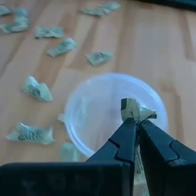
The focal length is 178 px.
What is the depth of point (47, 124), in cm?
25.4
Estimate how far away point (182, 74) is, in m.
0.350
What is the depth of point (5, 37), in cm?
33.8
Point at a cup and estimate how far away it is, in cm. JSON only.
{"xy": [113, 117], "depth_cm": 26.3}
